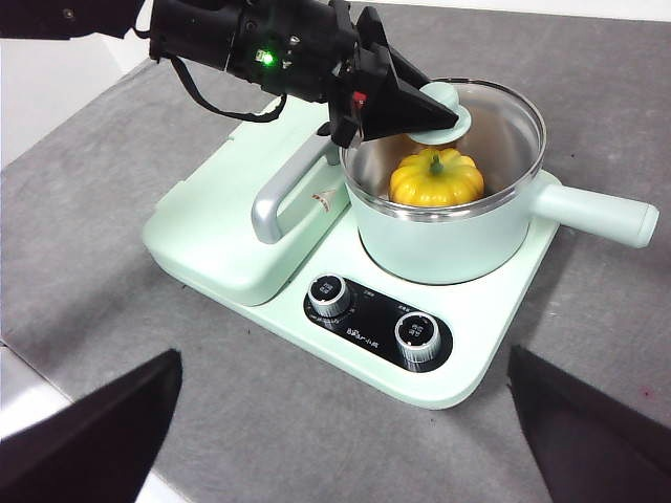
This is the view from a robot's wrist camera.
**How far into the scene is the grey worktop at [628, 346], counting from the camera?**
38.5cm

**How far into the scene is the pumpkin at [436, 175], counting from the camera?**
40.3cm

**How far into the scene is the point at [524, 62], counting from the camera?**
64.2cm

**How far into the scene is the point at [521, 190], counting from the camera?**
33.7cm

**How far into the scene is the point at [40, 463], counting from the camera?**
7.4cm

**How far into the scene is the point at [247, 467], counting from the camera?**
39.0cm

